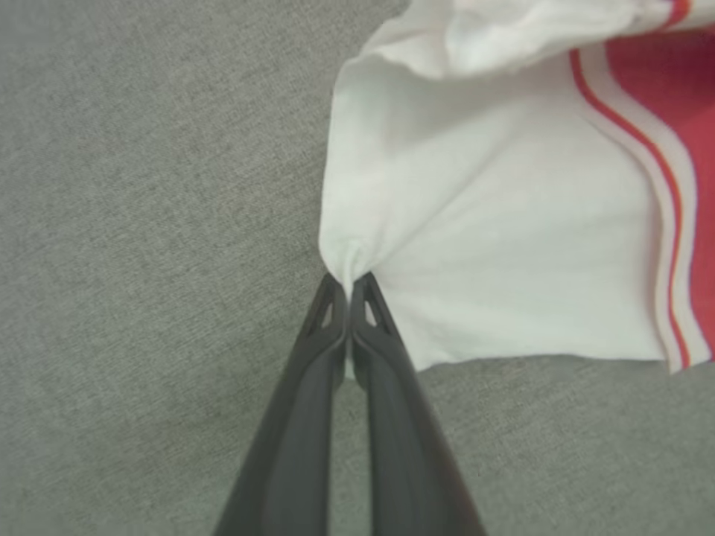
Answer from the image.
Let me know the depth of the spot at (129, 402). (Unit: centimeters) roughly 13.0 cm
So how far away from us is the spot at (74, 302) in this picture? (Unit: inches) roughly 5.1 in
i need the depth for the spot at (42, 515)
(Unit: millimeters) roughly 132 mm
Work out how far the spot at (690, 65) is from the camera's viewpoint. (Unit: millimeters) roughly 122 mm
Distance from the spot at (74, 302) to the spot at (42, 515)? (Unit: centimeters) roughly 8.7 cm
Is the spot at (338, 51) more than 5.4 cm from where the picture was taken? yes
